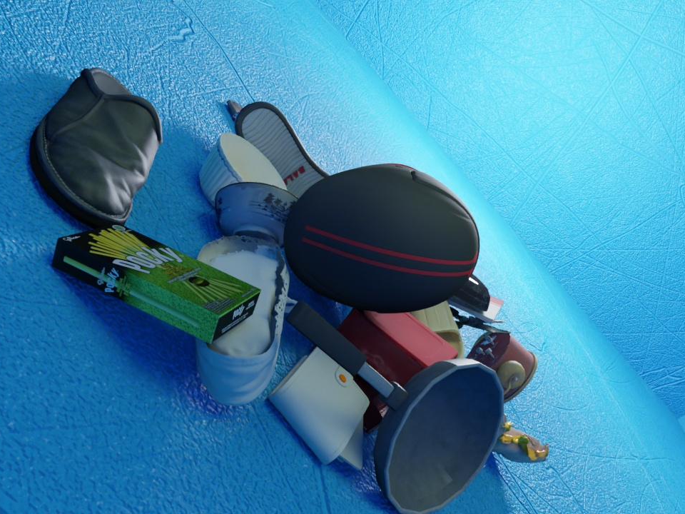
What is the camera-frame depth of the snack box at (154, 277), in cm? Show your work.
Opposite edges: (63, 237), (245, 320)
True span across the line of sight ≈ 16.6 cm
Span in pixels = √((245 − 63)² + (320 − 237)²) = 200 px
Focal length ≈ 650 px
Distance = focal length × true span ÷ span in pixels = 650 × 16.6 ÷ 200 = 54.0 cm
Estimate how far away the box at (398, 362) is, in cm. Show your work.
Opposite edges: (350, 310), (379, 423)
True span across the line of sight ≈ 14.2 cm
Span in pixels = √((379 − 350)² + (423 − 310)²) = 117 px
Distance = focal length × true span ÷ span in pixels = 650 × 14.2 ÷ 117 = 78.9 cm
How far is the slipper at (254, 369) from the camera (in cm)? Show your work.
Opposite edges: (242, 235), (238, 406)
True span across the line of sight ≈ 16.7 cm
Span in pixels = √((242 − 238)² + (406 − 235)²) = 171 px
Distance = focal length × true span ÷ span in pixels = 650 × 16.7 ÷ 171 = 63.5 cm
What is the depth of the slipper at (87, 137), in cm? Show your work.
Opposite edges: (145, 99), (65, 211)
True span across the line of sight ≈ 13.8 cm
Span in pixels = √((145 − 65)² + (211 − 99)²) = 138 px
Distance = focal length × true span ÷ span in pixels = 650 × 13.8 ÷ 138 = 65.0 cm
